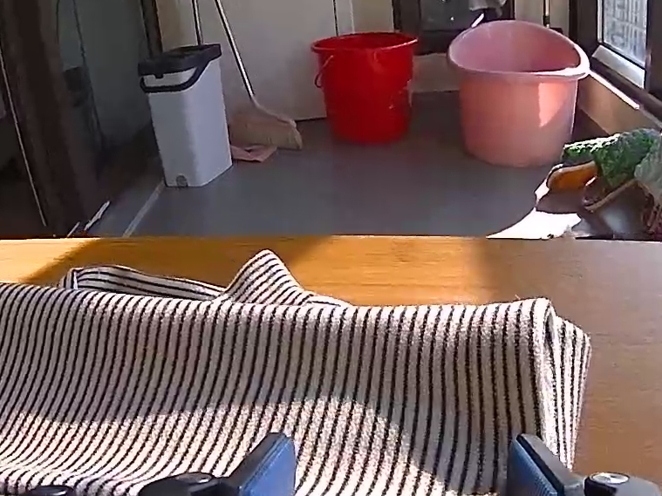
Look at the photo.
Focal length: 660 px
The location of the pink tub at (514, 93): how do I move the red bucket at (365, 84) there, using the camera's left/right, up/down and forward/back? Answer in metres.
right by 0.416; down by 0.095; back by 0.224

Toward which side of the image, left or right, must the white bin at (189, 115) move to be horizontally centred?
right

Is the 0.1m finger gap too small to fit the red bucket at (365, 84)?
yes

